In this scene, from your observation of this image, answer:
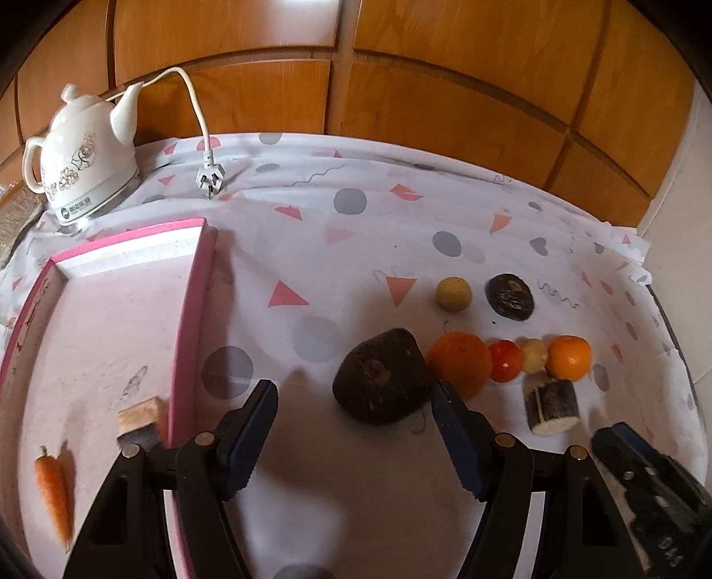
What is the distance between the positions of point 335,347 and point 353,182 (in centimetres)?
20.0

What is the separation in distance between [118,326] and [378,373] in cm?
17.2

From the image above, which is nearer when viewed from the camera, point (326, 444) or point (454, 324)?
point (326, 444)

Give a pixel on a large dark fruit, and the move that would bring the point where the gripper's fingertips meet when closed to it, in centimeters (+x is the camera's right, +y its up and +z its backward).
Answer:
(382,377), offset (1.4, 0.4, 0.7)

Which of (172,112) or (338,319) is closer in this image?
(338,319)

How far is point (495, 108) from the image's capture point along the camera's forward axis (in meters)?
0.27

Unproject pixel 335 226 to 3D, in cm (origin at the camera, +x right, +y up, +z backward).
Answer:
(-1.5, 7.3, -22.8)

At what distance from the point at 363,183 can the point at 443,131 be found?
172mm

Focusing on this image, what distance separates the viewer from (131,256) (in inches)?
6.60

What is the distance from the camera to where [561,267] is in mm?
261

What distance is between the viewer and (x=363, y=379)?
0.412ft

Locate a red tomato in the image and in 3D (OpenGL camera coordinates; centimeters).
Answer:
[506,360], at (9.6, -3.1, -14.9)

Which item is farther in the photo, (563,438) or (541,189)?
(541,189)

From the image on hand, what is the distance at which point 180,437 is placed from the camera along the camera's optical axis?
8.7cm

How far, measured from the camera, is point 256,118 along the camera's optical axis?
29.6 cm

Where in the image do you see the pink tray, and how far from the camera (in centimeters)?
(189, 311), 12.6 centimeters

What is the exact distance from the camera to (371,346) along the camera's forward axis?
134 mm

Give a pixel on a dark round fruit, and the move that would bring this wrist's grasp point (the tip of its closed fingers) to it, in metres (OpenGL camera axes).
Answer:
[510,295], offset (0.123, 0.046, -0.057)

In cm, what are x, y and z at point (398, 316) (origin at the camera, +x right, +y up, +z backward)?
(3.0, -0.4, -18.0)

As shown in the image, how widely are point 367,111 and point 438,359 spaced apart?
0.34m

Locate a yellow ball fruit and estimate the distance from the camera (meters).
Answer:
(453, 293), 0.183 meters

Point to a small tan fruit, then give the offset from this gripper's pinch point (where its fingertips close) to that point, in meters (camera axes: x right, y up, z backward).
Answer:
[534,353], offset (0.123, 0.005, -0.024)

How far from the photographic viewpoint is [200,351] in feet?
0.45
